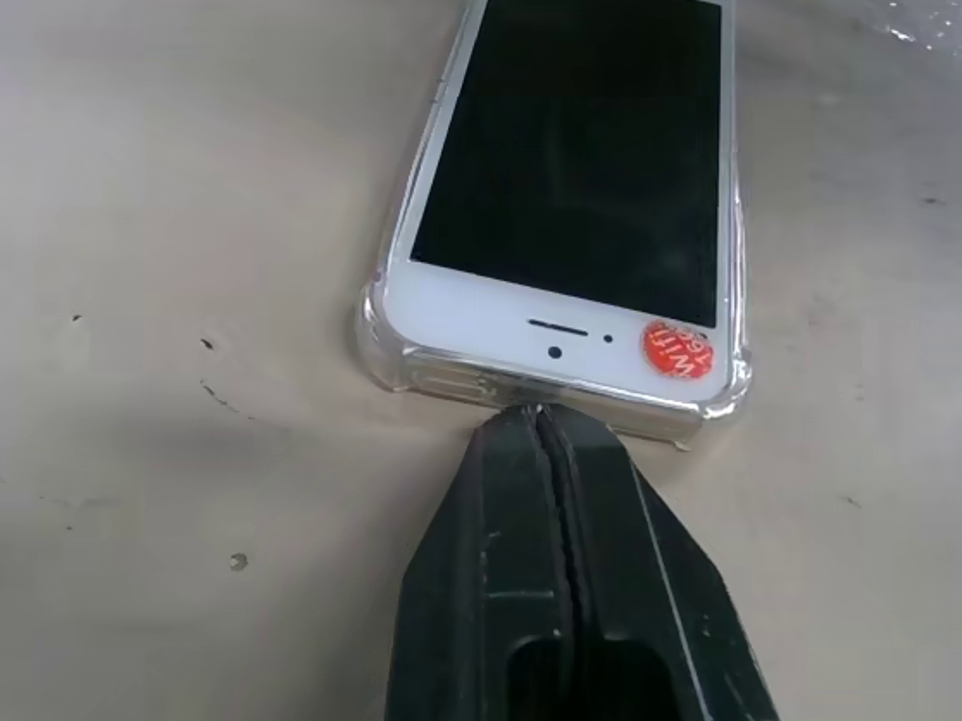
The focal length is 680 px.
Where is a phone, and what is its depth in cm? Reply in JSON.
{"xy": [562, 263], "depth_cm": 11.2}
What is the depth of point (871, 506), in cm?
10.4
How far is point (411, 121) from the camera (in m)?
0.133
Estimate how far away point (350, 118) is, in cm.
13.2
